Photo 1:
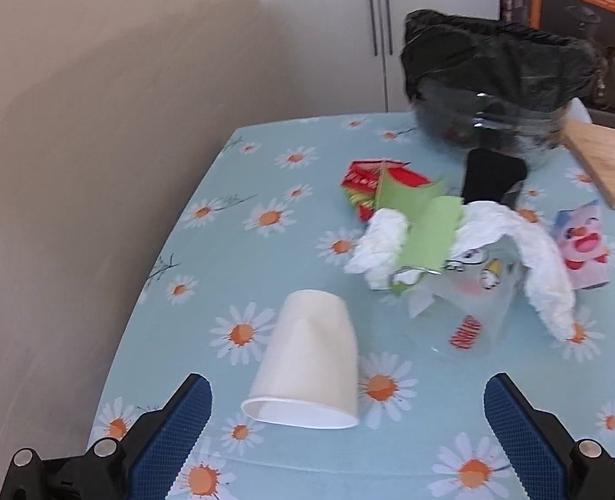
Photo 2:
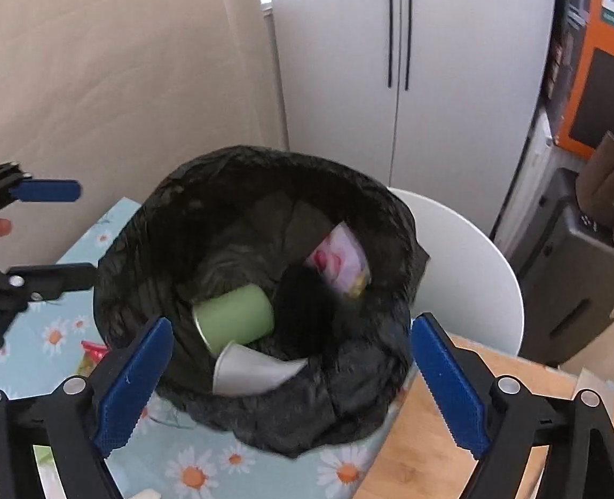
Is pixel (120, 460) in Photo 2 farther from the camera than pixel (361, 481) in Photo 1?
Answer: yes
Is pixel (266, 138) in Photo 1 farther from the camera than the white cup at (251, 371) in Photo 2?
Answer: yes
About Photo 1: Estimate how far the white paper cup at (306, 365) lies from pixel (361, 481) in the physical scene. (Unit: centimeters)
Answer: 9.5 centimetres
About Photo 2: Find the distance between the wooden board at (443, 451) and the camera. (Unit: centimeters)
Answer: 26.4 centimetres
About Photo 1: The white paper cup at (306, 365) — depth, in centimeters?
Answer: 20.5 centimetres
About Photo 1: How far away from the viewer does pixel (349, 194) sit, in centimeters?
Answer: 37.1 centimetres
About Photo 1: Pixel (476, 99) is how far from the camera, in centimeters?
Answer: 32.5 centimetres
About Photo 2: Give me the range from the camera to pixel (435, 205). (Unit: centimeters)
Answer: 40.6 centimetres
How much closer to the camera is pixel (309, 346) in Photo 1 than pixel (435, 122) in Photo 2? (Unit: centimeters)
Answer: 86.1 centimetres
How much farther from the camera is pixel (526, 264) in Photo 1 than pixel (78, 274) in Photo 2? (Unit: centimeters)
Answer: 7.8 centimetres
